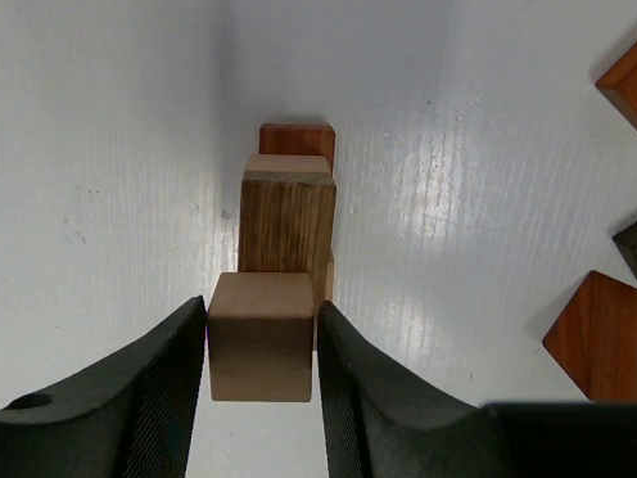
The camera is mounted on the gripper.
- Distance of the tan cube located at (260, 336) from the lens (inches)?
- approx. 5.4 in
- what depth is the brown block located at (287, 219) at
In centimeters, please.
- approx. 15.9 cm
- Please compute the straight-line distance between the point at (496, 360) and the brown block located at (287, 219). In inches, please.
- approx. 5.9 in
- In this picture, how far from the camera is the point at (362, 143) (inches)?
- approx. 8.3 in
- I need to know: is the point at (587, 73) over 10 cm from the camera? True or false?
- true
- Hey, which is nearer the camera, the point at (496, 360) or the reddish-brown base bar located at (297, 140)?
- the reddish-brown base bar located at (297, 140)
